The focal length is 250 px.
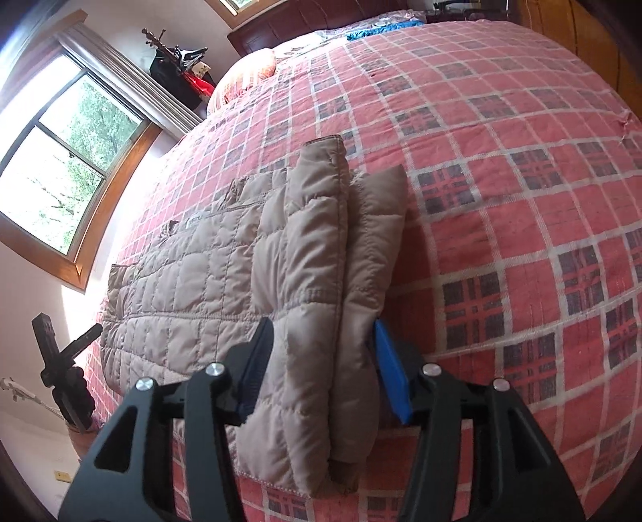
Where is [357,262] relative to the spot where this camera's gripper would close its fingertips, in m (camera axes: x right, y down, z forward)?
(0.017, -0.037, 0.001)

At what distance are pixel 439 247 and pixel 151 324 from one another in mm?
291

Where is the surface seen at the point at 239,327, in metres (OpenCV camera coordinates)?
(-0.059, 0.046, 0.167)

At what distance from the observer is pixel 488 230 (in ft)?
0.498

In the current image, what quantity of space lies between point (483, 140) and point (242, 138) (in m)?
0.377

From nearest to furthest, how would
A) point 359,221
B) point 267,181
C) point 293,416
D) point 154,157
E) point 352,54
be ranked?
point 293,416
point 359,221
point 267,181
point 352,54
point 154,157

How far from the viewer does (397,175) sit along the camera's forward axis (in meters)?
0.153

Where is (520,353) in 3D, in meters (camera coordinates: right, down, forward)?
(0.123, 0.056, 0.110)

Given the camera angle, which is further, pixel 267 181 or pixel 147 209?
pixel 147 209

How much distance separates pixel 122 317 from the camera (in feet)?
0.942

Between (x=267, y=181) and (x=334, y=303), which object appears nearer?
(x=334, y=303)

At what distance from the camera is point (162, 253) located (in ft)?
0.885

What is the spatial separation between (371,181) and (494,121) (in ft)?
0.583

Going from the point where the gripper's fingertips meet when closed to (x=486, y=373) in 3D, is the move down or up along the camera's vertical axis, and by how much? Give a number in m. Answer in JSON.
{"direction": "down", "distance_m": 0.031}

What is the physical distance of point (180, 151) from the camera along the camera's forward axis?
0.618 meters

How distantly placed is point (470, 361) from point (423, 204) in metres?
0.124

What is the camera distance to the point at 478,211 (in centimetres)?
16.0

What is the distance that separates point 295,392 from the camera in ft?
0.337

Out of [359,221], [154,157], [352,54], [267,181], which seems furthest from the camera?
[154,157]

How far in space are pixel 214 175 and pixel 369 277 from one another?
37.0 centimetres

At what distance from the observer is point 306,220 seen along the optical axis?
140 millimetres

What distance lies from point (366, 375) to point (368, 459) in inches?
3.07

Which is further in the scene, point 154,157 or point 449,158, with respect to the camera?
point 154,157

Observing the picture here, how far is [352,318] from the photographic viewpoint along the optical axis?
0.118 metres

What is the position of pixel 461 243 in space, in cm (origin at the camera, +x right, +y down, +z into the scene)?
(10.0, -1.4, 15.8)

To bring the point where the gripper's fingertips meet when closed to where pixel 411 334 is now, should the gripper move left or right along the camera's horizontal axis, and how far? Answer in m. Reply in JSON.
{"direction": "right", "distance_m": 0.057}

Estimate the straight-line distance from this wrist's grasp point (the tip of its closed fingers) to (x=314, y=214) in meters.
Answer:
0.066
